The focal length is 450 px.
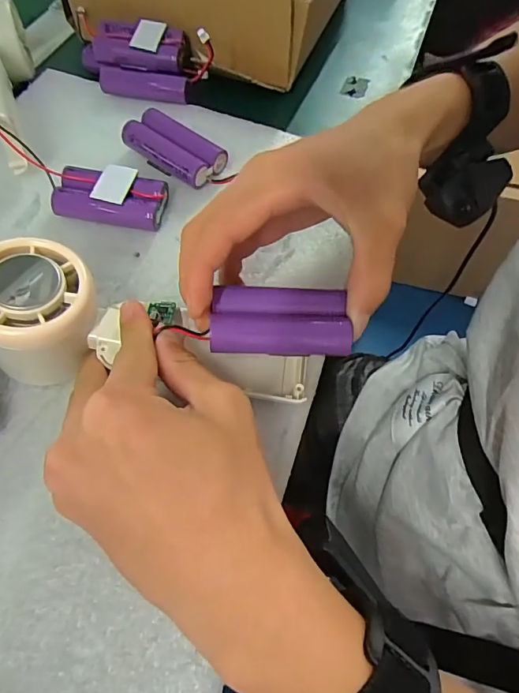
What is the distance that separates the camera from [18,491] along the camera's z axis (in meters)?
0.209

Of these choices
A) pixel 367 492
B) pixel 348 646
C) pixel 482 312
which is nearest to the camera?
pixel 348 646

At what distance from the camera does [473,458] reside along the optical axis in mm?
314

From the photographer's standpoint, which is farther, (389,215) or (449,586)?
(449,586)

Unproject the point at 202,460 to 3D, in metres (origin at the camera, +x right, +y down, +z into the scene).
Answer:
(-0.020, 0.040, 0.157)

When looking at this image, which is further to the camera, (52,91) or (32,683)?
(52,91)

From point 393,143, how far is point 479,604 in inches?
11.21

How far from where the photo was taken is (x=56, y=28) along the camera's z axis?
0.401m

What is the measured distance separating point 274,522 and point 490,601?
0.218 metres

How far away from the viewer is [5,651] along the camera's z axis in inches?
7.09

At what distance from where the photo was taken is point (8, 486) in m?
0.210

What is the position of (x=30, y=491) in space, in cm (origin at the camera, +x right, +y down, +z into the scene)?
(-10.7, 6.8, 21.0)

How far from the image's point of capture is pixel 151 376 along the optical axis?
180mm

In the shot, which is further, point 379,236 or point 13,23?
point 13,23

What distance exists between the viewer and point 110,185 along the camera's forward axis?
0.911 ft

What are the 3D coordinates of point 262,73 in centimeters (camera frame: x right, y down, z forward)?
(0.2, -21.9, 36.0)

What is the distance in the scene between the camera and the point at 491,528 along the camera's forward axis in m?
0.283

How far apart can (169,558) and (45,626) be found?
0.078 m

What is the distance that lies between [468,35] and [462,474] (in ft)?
3.839

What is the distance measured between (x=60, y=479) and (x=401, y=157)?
197mm

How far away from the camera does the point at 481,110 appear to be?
0.853 ft

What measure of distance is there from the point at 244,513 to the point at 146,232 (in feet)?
0.636

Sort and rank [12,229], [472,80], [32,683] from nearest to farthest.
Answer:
1. [32,683]
2. [472,80]
3. [12,229]
